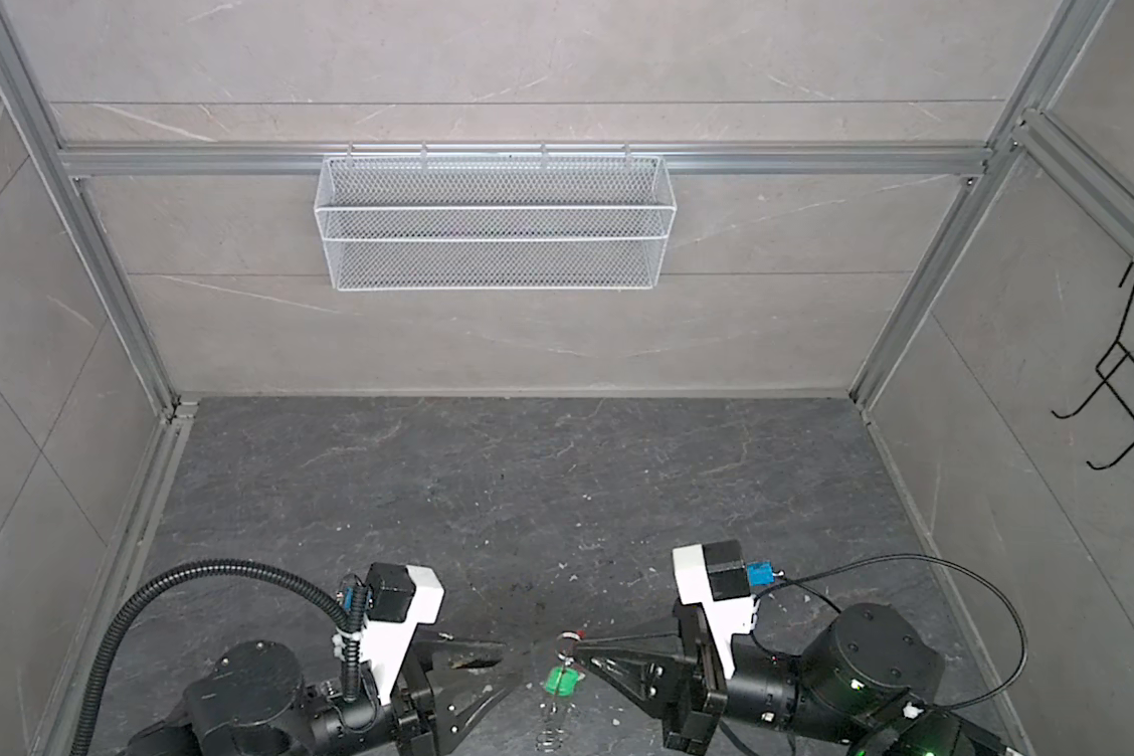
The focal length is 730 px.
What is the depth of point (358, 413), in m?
1.207
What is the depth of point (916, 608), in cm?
98.6
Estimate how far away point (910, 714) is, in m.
0.445
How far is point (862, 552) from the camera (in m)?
1.043
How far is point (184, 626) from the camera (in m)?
0.971
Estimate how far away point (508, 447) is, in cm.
116.3
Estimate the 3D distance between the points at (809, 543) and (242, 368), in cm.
93.1
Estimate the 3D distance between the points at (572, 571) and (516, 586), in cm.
8.3
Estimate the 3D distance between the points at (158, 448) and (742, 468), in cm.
95.0
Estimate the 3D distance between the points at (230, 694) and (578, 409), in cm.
86.6
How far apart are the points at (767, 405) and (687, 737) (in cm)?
83.8
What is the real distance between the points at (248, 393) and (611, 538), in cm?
65.5
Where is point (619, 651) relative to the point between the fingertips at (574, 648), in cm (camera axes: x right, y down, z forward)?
3.1, -0.2, -1.7
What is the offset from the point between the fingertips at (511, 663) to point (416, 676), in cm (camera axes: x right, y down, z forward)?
-6.8, -0.6, -5.6
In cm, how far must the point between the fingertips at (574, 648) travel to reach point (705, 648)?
9.5
